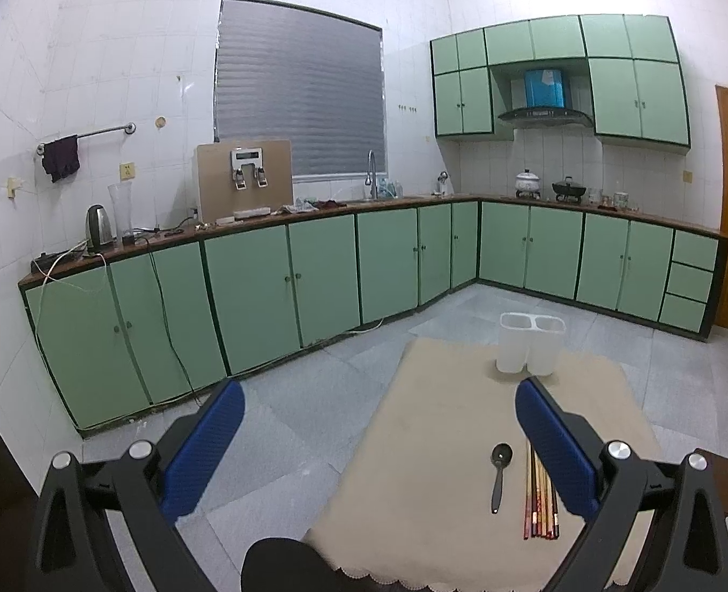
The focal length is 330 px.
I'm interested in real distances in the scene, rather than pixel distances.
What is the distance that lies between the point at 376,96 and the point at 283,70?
0.858 meters

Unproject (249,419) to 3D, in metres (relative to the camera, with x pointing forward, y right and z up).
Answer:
(1.319, -0.507, -0.542)

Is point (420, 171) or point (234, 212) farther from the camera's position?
point (420, 171)

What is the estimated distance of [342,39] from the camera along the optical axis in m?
1.996

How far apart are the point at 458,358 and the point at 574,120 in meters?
2.441

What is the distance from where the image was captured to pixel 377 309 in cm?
212.0

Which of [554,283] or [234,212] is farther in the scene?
[554,283]

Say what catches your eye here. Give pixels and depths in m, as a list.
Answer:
- holder (530, 341): 0.652 m
- black spoon (498, 475): 0.435 m
- chopsticks (540, 497): 0.374 m

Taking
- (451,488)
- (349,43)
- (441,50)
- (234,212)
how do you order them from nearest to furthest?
(451,488) → (234,212) → (349,43) → (441,50)

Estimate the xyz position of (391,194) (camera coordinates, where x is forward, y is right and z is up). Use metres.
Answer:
(2.593, 0.216, 0.826)

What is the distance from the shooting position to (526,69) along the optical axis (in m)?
2.120

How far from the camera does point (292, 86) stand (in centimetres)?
188.8

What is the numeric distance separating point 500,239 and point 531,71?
1569 mm

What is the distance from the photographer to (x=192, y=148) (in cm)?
159.5

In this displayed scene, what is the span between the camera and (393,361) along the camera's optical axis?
68.78 inches

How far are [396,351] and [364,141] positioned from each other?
1.646 m

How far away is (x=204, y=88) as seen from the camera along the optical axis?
1.514 m

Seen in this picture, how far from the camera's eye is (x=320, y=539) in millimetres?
360
